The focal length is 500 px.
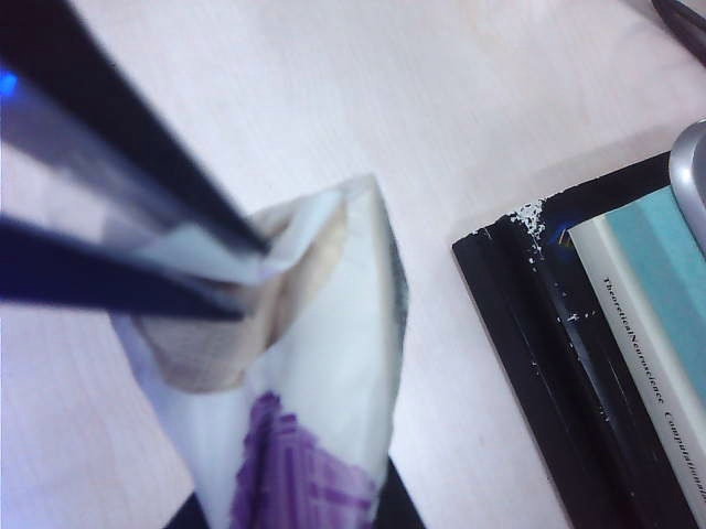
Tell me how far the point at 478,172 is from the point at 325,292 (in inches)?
9.41

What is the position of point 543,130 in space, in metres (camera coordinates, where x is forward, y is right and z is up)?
(0.312, 0.114, 0.082)

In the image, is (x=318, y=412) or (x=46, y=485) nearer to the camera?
(x=318, y=412)

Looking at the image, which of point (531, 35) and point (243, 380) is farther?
point (531, 35)

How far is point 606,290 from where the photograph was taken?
9.02 inches

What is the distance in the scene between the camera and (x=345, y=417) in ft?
0.24

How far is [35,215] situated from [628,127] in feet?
1.14

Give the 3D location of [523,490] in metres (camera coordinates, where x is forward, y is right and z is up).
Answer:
(0.259, 0.084, -0.117)

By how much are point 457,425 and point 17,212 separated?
0.808 feet

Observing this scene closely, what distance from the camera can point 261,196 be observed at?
27.3 cm

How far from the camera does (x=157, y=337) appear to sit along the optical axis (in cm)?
8.0

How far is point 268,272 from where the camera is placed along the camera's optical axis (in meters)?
0.08

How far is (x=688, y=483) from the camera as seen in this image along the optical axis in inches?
8.55

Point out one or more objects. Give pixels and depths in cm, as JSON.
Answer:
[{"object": "tissue", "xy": [281, 247], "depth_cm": 8.2}]

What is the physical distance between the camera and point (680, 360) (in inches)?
8.25

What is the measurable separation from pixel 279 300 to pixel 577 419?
0.21 metres

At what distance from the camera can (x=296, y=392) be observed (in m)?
0.07

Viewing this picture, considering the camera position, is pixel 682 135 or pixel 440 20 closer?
pixel 682 135
